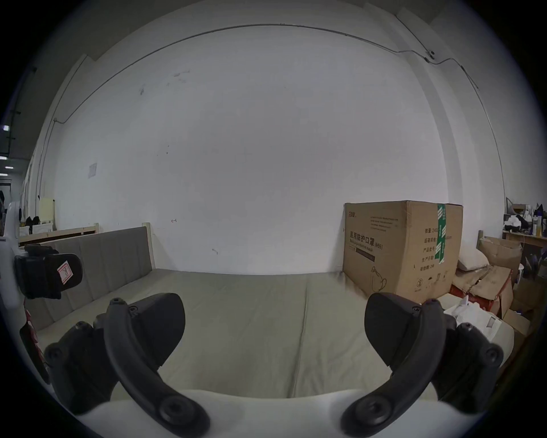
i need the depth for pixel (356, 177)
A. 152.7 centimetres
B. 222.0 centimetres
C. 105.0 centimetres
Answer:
C.
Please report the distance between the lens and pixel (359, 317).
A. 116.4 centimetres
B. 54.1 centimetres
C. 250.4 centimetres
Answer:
B.
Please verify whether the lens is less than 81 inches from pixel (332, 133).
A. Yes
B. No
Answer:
A.
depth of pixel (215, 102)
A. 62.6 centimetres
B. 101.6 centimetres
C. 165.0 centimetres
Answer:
B.
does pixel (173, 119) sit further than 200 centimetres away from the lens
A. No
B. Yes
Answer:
A.
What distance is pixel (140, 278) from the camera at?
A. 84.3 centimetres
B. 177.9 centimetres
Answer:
A.
